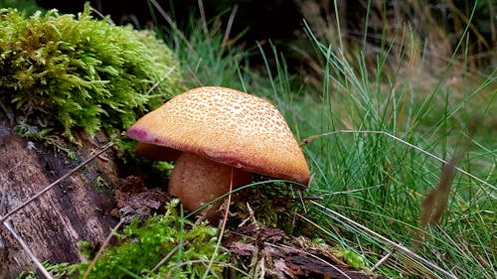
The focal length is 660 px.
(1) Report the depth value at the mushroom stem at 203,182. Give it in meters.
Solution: 0.358m
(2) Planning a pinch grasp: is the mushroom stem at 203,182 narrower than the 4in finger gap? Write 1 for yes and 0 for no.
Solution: 1
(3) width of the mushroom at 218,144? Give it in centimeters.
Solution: 8.9cm
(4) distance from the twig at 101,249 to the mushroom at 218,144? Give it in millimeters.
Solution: 78mm
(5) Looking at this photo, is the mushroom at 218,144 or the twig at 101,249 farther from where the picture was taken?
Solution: The mushroom
